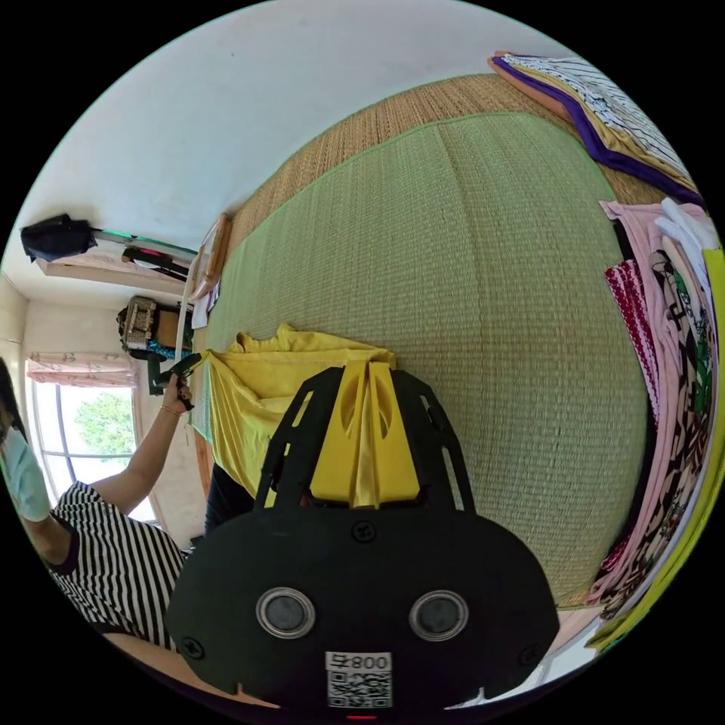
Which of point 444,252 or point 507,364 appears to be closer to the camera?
point 507,364

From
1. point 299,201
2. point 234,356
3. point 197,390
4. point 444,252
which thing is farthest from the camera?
point 197,390

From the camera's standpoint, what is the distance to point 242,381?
1.646ft

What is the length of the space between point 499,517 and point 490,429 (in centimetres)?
10.6

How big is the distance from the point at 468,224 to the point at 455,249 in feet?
0.130

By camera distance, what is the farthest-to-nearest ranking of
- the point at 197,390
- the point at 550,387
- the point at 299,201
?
the point at 197,390 > the point at 299,201 > the point at 550,387

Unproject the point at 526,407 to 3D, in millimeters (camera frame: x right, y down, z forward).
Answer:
(161, 40, 174)

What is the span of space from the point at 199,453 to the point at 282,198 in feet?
10.882

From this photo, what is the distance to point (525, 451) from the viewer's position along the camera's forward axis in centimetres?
16.9

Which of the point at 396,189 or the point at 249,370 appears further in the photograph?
the point at 249,370

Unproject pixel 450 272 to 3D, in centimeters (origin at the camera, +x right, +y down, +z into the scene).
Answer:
(10.0, -11.2, 22.5)

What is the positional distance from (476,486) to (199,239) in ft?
5.155

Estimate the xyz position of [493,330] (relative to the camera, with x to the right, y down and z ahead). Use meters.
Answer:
(0.134, -0.038, 0.196)

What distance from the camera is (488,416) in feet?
0.638

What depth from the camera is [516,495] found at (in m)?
0.167

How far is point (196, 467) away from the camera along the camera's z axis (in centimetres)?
234.4

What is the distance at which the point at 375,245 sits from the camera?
0.293 metres

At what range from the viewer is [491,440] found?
0.626ft

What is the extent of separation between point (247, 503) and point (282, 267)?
28.77 inches

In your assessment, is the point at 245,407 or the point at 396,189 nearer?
the point at 396,189

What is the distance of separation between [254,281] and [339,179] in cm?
35.5

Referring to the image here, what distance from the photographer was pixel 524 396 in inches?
6.93

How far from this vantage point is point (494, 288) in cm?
19.6
